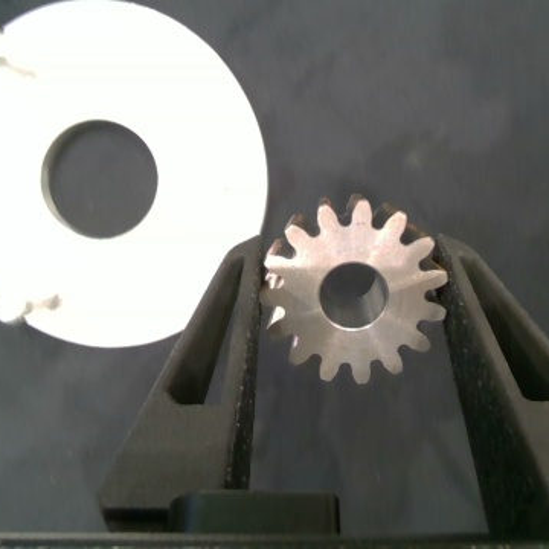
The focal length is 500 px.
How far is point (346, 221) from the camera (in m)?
0.108
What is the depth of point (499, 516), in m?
0.080
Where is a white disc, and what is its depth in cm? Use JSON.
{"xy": [92, 60], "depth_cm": 20.1}
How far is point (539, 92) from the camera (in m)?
0.198
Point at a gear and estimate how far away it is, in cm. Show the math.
Pixel: (380, 282)
Edges: (320, 356), (394, 209)
Apparent size = sqrt((394 - 320)^2 + (356 - 209)^2) = 165 px
Real size ≈ 3.6 cm
Distance = focal length * real size / apparent size = 500 * 3.6 / 165 = 10.9 cm
